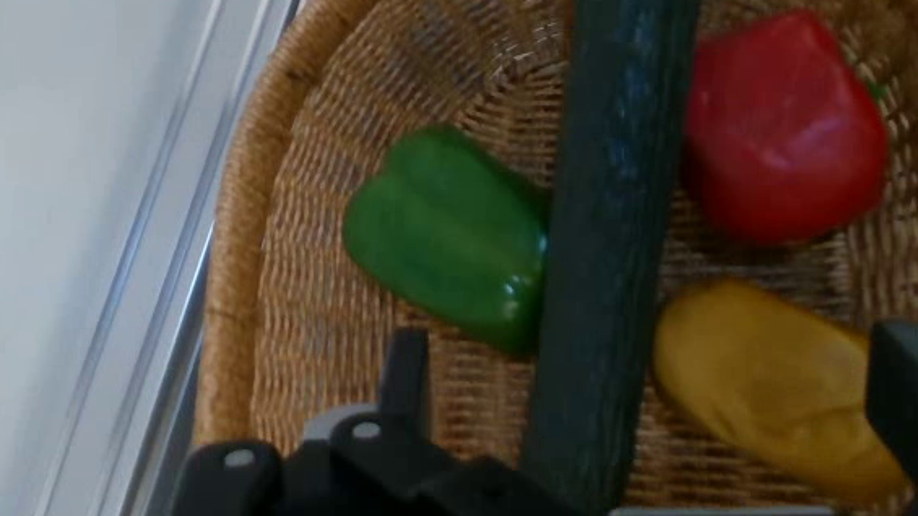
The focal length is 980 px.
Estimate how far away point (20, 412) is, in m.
0.478
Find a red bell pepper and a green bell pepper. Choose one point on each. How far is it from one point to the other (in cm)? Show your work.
Red bell pepper: pixel (787, 151), depth ≈ 30.3 cm
Green bell pepper: pixel (447, 226), depth ≈ 34.0 cm
Difference in the image plane ≈ 10.7 cm
Depth difference = 34.0 - 30.3 = 3.7 cm
Distance = sqrt(difference in the image plane^2 + depth difference^2) = sqrt(10.7^2 + 3.7^2) = 11.3 cm
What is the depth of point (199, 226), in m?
0.484
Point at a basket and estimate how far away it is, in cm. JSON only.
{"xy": [444, 23], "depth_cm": 40.1}
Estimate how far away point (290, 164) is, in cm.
39.0
